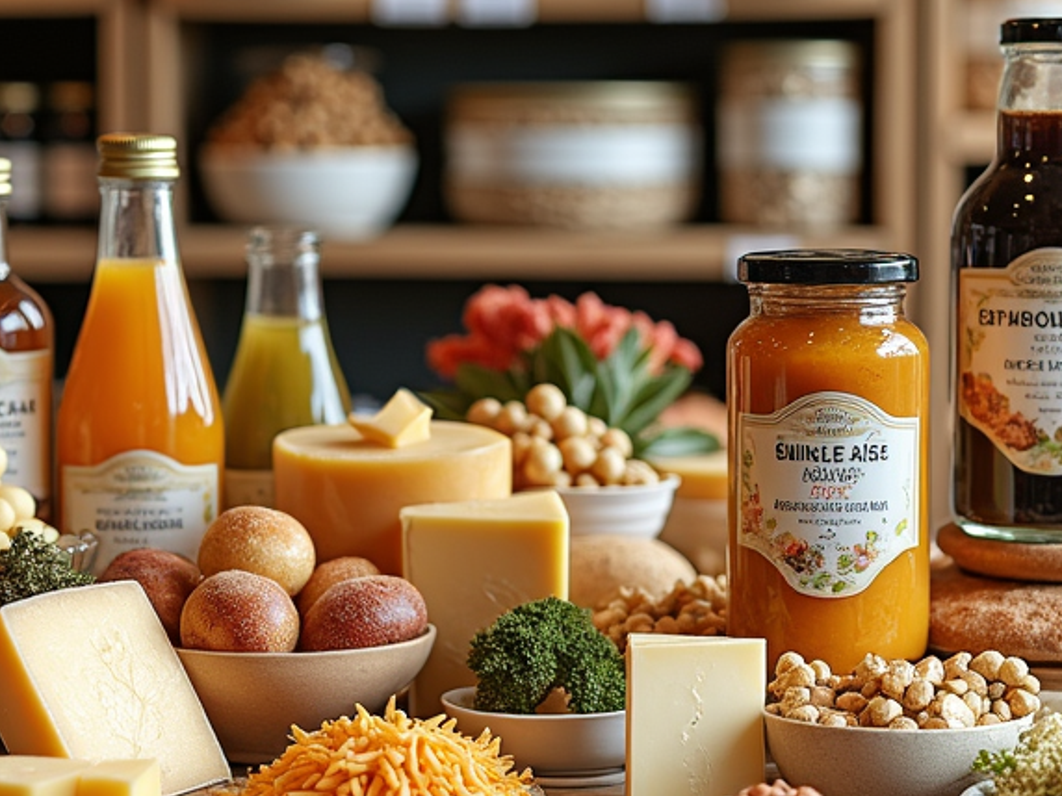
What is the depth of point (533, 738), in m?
1.04
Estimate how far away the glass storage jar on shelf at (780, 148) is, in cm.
252.0
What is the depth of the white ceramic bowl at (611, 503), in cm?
129.6
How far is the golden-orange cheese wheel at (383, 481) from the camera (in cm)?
116.5
